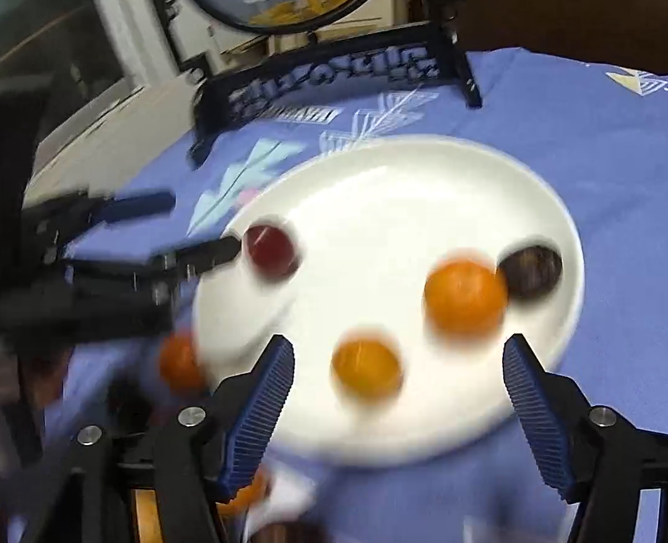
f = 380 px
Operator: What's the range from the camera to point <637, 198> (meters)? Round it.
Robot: 0.23
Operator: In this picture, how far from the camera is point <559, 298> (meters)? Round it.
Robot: 0.19
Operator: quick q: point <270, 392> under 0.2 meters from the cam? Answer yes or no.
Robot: yes
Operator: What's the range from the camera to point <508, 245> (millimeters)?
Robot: 236
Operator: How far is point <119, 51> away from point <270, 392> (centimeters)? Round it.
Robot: 151
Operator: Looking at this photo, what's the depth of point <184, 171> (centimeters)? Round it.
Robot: 49
